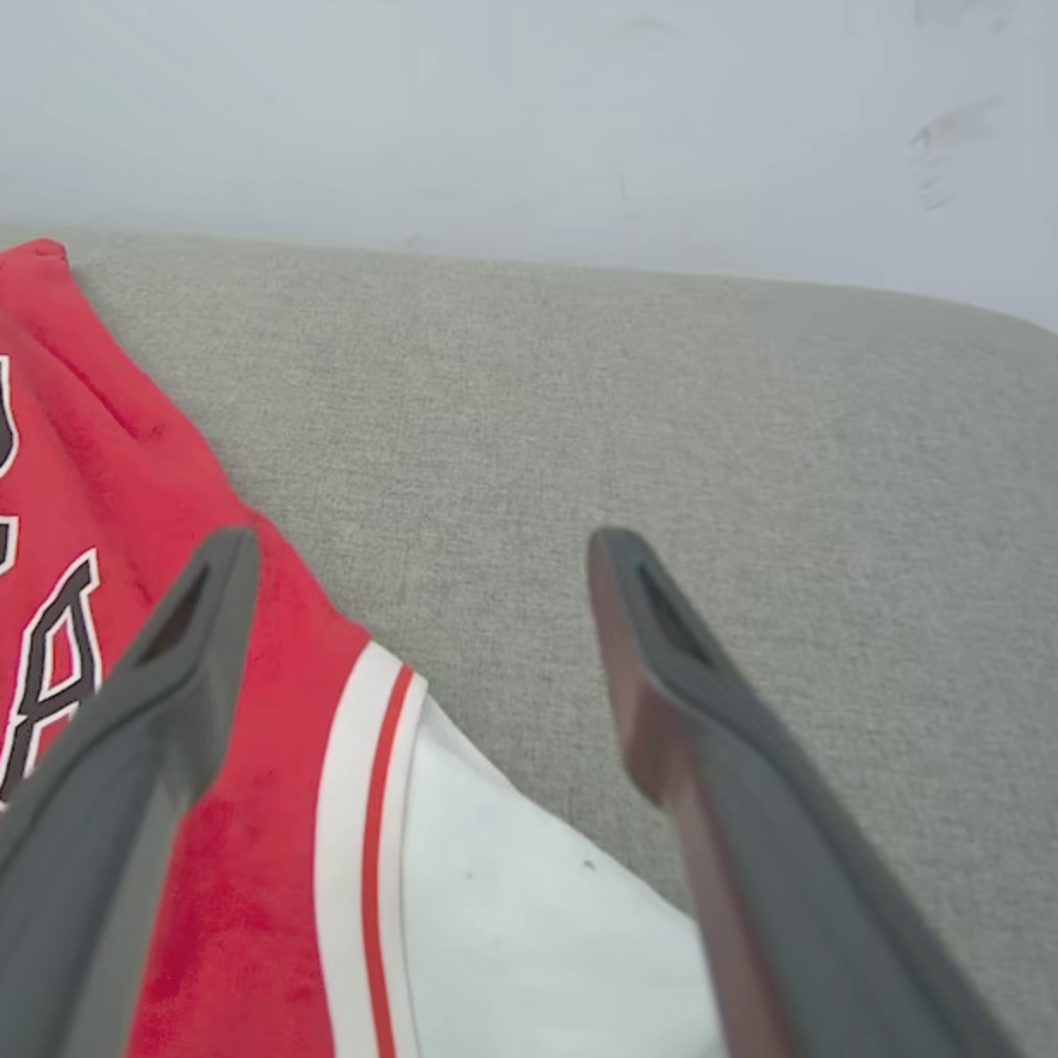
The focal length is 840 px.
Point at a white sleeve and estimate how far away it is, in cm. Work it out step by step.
Location: (552, 957)
Endpoints: (404, 936), (667, 904)
Span in the image = sqrt((667 - 404)**2 + (936 - 904)**2) = 265 px
True span ~ 5.6 cm
Depth = focal length * true span / span in the image = 840 * 5.6 / 265 = 17.8 cm
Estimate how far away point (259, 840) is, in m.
0.188
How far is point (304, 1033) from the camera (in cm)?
17.1
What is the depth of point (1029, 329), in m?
0.425
